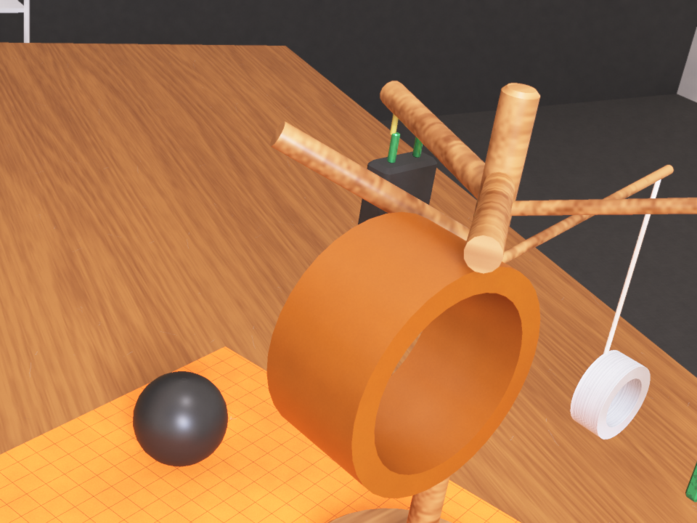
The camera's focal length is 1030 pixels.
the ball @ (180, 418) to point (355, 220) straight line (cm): 42.0
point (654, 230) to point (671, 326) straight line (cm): 56.0
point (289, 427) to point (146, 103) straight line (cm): 61.3
